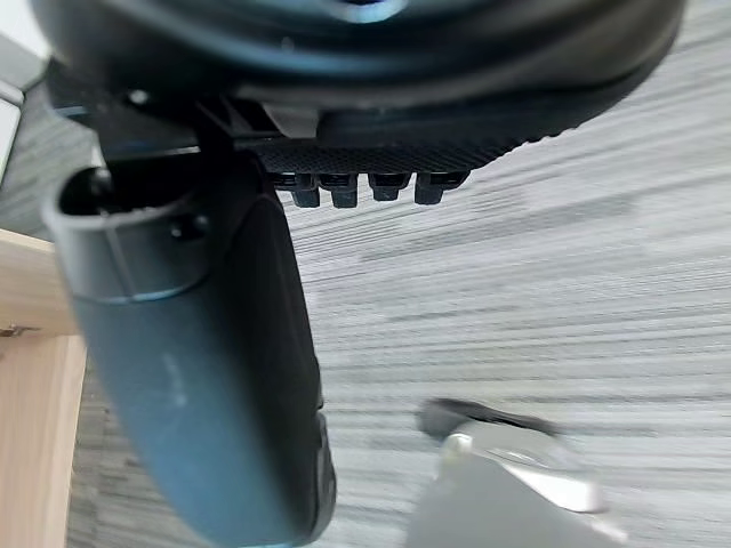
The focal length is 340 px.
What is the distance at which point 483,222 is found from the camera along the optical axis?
574mm

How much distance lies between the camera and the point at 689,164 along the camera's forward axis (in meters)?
0.47

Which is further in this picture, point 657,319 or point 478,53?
point 657,319

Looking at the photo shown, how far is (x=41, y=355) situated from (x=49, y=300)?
328 mm

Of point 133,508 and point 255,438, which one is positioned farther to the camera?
point 133,508

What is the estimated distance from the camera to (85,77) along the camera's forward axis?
0.148 ft

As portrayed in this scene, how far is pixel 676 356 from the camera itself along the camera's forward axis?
441mm

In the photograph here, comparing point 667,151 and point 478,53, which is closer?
point 478,53

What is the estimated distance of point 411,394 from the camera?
565 mm

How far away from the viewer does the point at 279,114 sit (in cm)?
5.2

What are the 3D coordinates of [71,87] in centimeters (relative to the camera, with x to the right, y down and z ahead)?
(-4.1, -2.6, 4.7)

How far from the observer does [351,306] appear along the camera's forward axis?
25.31 inches

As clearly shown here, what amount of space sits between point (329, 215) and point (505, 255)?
350mm

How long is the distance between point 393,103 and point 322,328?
2.060ft

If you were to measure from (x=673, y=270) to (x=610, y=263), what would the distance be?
0.07m

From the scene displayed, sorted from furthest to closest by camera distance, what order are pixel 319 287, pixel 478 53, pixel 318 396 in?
pixel 319 287
pixel 318 396
pixel 478 53

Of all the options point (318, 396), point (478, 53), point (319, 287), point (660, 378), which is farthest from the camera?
point (319, 287)

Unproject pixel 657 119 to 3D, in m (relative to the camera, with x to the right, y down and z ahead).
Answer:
(0.419, -0.233, 0.501)

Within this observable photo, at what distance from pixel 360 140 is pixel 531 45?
0.03 meters

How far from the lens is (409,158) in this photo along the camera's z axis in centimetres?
7.3

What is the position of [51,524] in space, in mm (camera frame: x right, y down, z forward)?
(-781, 603, 819)

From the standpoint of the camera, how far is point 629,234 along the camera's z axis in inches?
19.19

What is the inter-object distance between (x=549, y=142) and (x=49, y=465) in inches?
51.79
